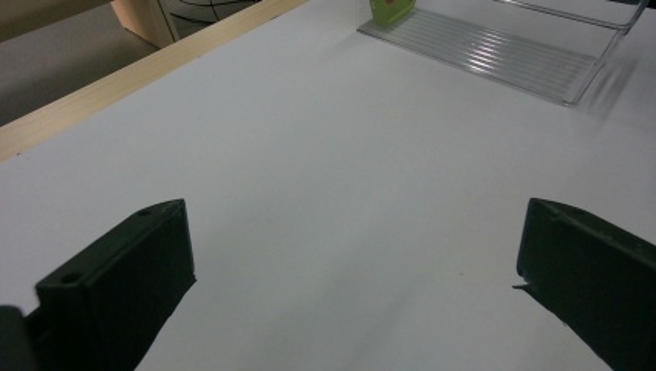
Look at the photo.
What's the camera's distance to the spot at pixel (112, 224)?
0.247 m
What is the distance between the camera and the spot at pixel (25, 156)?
0.296 m
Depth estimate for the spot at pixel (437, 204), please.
0.249 m
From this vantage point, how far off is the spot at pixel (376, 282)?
0.214 m
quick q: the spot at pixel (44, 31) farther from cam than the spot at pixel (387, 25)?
yes
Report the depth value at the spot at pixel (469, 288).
0.209 m
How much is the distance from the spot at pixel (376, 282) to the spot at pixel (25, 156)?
0.322 m
